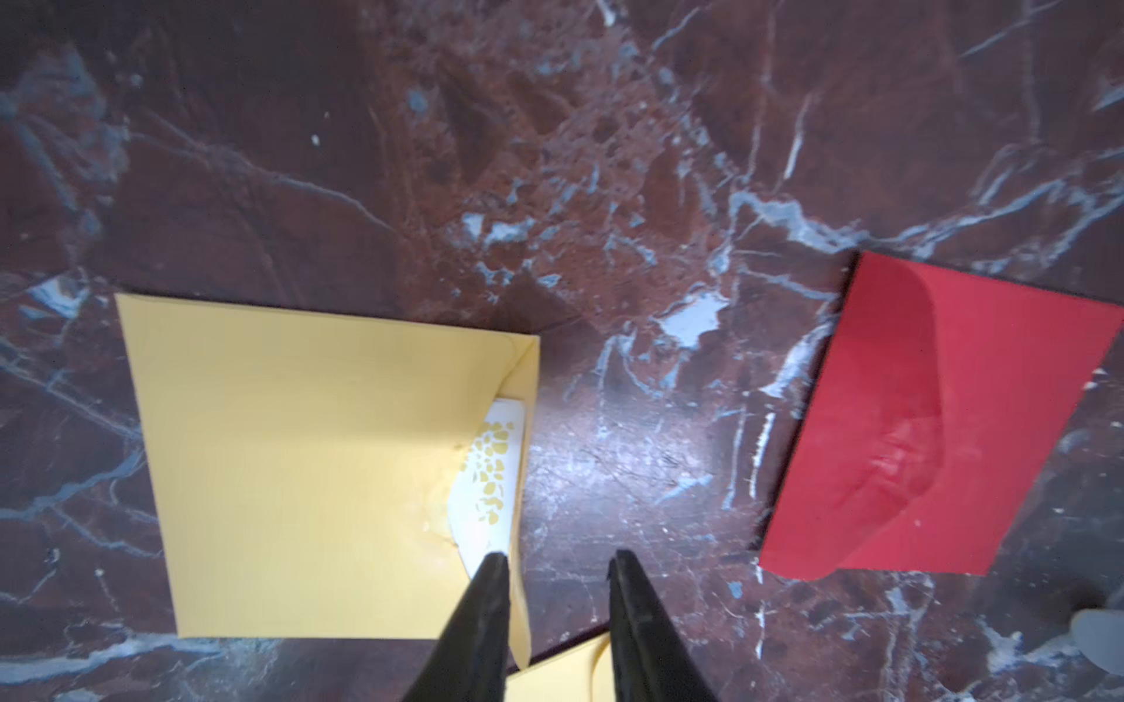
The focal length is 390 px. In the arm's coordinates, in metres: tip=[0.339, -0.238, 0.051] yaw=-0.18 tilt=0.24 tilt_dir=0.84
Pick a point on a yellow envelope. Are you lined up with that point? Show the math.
Yellow envelope: pixel (310, 420)
Where the gripper would land: (545, 476)
Error right in the image ≈ -0.070 m
Error up in the image ≈ 0.024 m
Image right, in the arm's axes = (cos(yaw), sin(yaw)) = (cos(-0.18), sin(-0.18)) = (0.984, -0.179)
Image up, in the arm's axes = (-sin(yaw), cos(yaw)) = (0.179, 0.984)
Move = error right × image right + error up × image up = -0.070 × (0.984, -0.179) + 0.024 × (0.179, 0.984) = (-0.065, 0.036) m
Target = tip + move = (0.339, -0.238) + (-0.065, 0.036) = (0.274, -0.202) m
Length of the move = √((-0.065)² + 0.036²) = 0.074 m
Lined up (within 0.02 m)? 0.074 ≥ 0.02, so no
